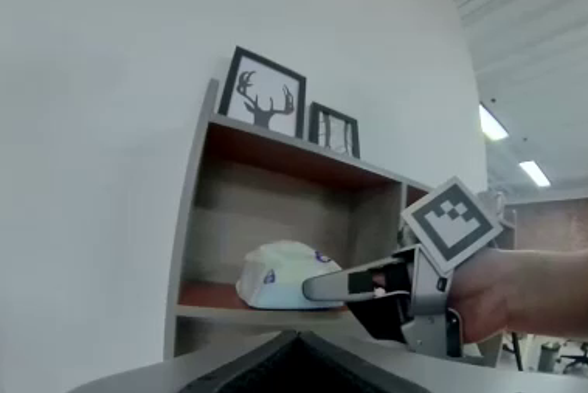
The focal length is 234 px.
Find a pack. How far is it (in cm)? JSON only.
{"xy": [283, 277], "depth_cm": 27.1}
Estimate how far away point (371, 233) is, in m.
0.41
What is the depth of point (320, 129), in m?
0.43
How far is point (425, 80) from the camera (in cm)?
61.6
